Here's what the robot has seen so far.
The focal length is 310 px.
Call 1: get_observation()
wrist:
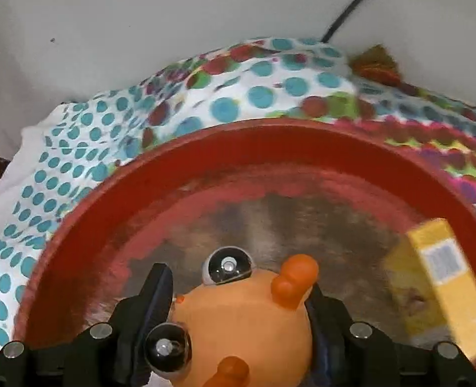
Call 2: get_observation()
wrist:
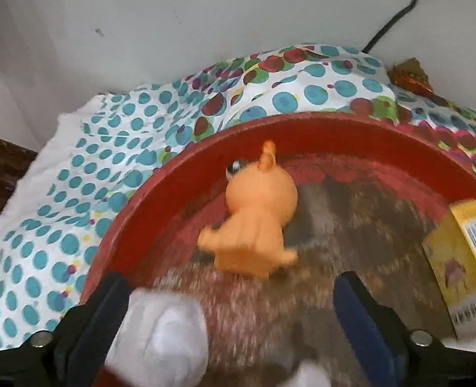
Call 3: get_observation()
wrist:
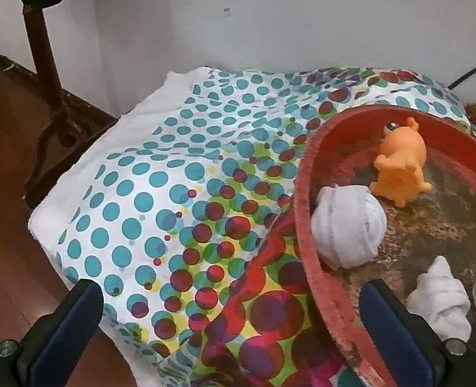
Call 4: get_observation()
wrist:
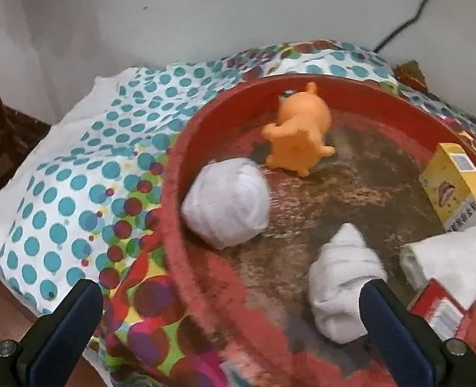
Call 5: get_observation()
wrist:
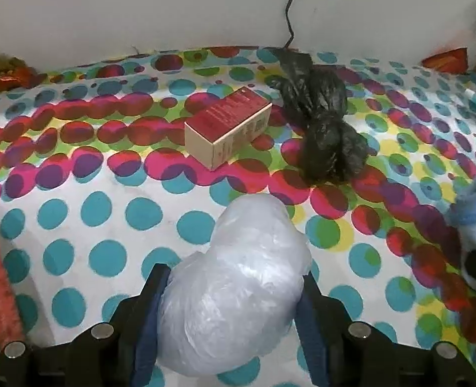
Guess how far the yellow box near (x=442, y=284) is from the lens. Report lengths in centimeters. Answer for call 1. 13.5 cm.
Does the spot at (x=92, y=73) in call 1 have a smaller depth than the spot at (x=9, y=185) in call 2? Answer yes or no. Yes.
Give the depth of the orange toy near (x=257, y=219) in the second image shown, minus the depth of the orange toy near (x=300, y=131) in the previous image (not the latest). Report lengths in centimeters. -4.9 cm.
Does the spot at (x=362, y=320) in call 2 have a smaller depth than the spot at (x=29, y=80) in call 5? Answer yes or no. Yes.
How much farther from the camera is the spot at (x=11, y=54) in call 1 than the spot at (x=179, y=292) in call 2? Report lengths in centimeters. 26.3 cm.
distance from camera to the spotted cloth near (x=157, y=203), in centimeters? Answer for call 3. 35.3 cm.
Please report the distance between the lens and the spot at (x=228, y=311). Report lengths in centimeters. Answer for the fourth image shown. 17.7 cm.
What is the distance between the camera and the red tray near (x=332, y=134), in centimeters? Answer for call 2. 24.8 cm.
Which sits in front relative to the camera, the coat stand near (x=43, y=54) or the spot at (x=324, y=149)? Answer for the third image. The spot at (x=324, y=149).
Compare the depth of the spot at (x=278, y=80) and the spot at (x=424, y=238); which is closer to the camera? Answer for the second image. The spot at (x=424, y=238).
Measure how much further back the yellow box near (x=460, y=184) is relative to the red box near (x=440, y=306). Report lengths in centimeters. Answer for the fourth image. 7.2 cm.
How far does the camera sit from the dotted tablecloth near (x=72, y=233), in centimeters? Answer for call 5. 17.9 cm.
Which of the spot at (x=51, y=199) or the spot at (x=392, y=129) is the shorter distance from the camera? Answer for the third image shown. The spot at (x=392, y=129).
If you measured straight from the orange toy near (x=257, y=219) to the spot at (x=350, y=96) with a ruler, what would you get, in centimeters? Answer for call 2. 19.1 cm.
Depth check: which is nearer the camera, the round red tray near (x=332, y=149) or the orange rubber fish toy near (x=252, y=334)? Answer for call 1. The orange rubber fish toy.
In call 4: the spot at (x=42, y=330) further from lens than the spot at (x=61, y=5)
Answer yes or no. No.
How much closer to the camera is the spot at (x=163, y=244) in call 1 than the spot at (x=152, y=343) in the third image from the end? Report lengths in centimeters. 8.6 cm.
